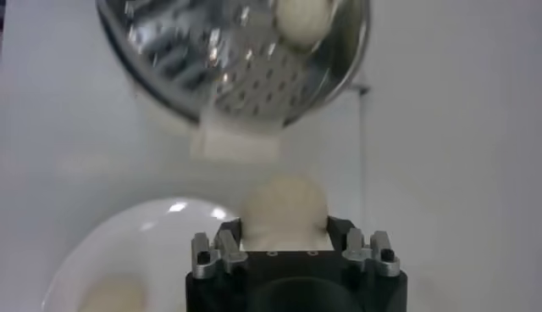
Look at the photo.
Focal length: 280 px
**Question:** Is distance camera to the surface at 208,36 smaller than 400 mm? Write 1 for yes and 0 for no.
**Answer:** 1

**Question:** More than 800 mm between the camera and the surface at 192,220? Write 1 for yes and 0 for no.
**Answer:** 0

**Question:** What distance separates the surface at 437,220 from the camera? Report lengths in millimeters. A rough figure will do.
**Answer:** 432 mm

